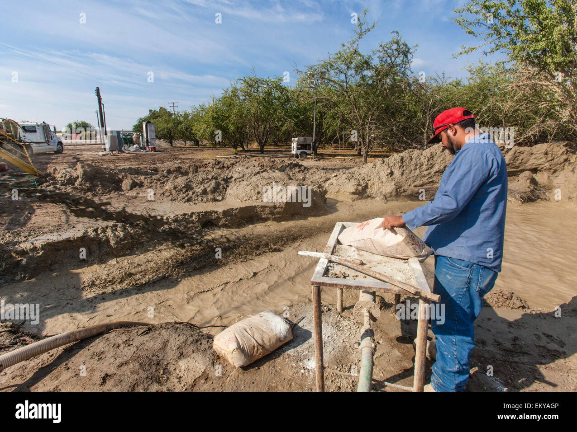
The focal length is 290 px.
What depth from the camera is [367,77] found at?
13.5 metres

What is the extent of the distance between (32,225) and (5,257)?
980 mm

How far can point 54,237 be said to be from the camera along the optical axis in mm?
4376

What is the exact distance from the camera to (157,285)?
421 cm

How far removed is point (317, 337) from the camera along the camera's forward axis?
209 cm

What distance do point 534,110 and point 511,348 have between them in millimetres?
12044

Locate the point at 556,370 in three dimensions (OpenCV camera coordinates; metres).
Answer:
(2.48, 1.43, 2.69)

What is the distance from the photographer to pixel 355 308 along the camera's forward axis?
341 cm

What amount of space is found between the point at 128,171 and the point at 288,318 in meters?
6.47

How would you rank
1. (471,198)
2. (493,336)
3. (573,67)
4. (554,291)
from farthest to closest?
(573,67)
(554,291)
(493,336)
(471,198)

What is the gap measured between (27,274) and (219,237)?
2.84 meters

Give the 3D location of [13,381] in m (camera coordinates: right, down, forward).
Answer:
(-2.21, 1.33, 2.31)

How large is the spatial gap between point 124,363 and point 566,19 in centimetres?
1245

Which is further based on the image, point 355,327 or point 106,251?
point 106,251

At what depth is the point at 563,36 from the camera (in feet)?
26.1

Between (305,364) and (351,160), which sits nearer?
(305,364)

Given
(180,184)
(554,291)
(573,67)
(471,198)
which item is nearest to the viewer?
(471,198)

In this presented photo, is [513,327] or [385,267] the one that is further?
[513,327]

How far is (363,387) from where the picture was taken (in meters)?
2.00

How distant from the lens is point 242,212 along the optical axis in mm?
6213

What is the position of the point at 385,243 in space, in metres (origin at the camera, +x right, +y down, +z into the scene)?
(0.70, 0.20, 2.10)

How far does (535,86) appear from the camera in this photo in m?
9.64

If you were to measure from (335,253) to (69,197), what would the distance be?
18.9 ft
